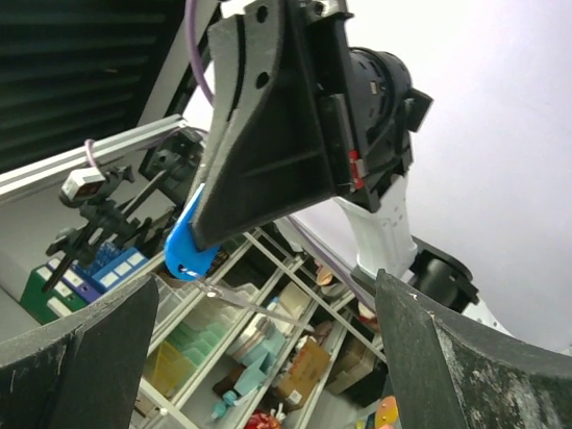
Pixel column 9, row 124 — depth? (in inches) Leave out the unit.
95.5
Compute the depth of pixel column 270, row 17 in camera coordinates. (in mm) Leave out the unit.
194
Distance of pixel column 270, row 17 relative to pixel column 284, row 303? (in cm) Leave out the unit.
268.9
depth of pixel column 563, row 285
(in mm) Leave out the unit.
753
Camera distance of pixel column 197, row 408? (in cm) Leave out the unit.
227.2
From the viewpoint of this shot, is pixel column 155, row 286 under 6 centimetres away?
nope
